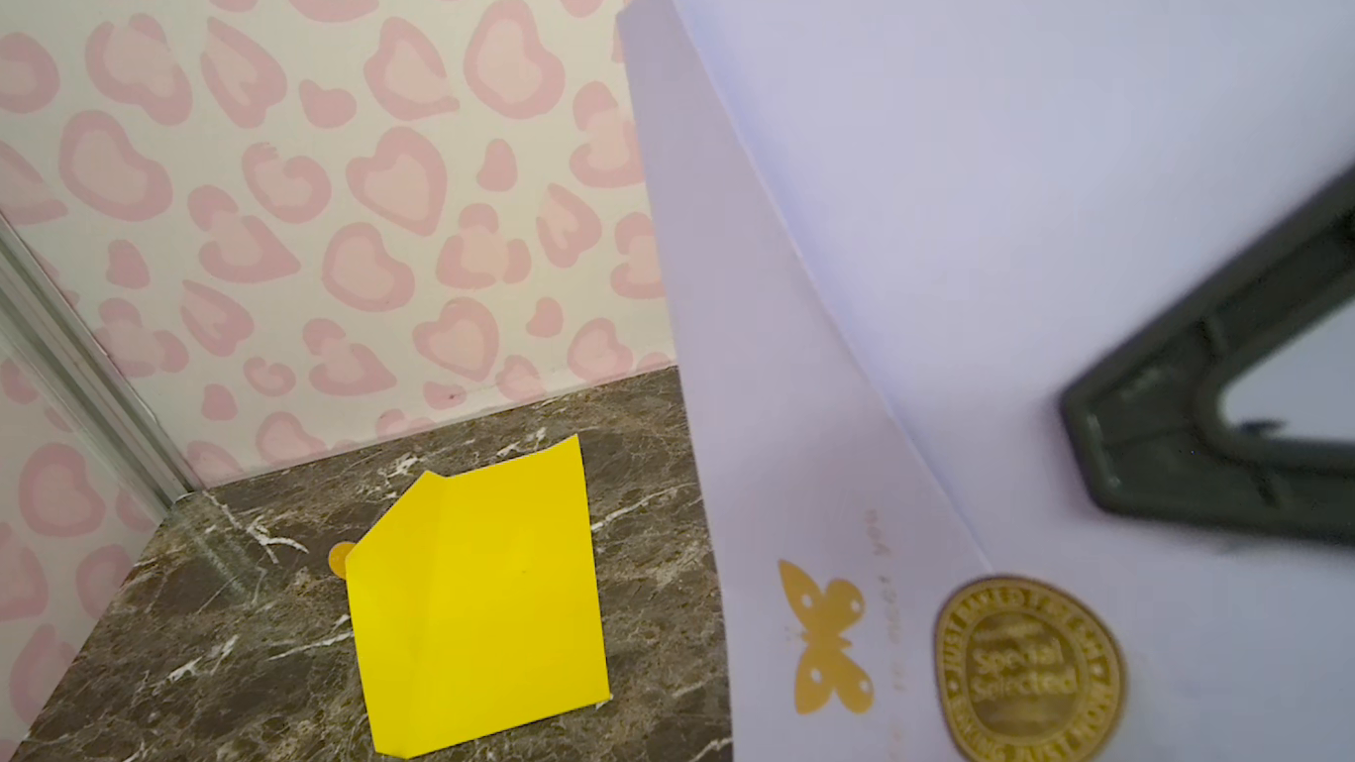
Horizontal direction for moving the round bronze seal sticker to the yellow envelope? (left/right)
left
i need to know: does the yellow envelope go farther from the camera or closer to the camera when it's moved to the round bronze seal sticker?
closer
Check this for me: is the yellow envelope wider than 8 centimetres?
yes
